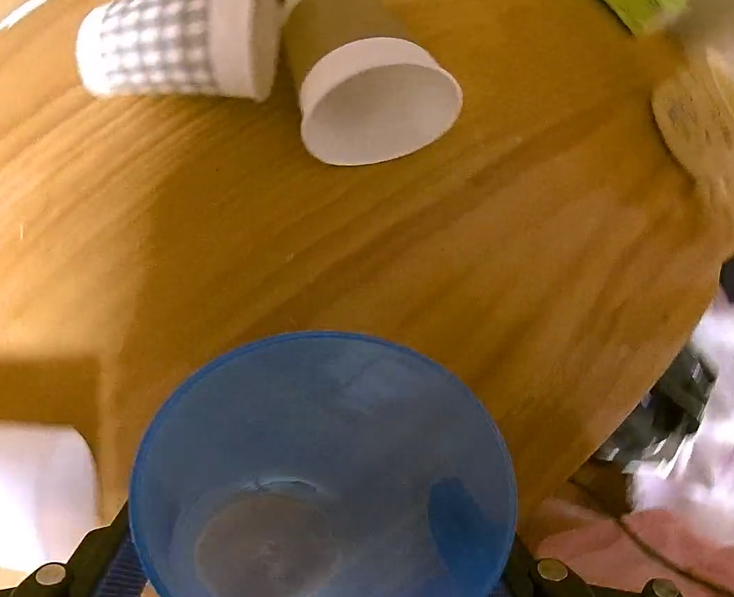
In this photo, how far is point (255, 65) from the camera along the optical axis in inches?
5.78

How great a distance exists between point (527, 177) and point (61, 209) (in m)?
0.258

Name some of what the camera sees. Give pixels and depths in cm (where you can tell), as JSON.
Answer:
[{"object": "wooden bench", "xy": [226, 241], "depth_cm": 19.3}, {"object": "checked cup", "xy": [178, 42], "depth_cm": 13.8}, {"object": "blue cup", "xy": [322, 500]}, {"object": "brown cup", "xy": [366, 81], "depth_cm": 15.8}]

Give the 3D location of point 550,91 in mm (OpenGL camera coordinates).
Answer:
(132, 148, -257)

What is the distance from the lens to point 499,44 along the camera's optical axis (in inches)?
9.96

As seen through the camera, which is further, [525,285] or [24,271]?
[525,285]

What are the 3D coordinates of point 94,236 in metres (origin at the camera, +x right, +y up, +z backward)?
(-0.131, 0.036, -0.179)

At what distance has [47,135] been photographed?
0.178 meters

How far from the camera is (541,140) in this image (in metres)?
0.246

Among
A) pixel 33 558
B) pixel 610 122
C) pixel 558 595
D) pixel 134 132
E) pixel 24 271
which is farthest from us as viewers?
pixel 610 122

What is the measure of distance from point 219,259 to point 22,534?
15.1 cm

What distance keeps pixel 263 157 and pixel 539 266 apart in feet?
0.522

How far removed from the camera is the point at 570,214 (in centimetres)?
24.3

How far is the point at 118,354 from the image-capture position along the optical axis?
175 millimetres

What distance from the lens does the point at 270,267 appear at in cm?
19.7

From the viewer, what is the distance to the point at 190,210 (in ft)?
0.628

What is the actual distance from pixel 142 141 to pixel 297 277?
11.0 centimetres

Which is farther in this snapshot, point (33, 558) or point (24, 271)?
point (24, 271)
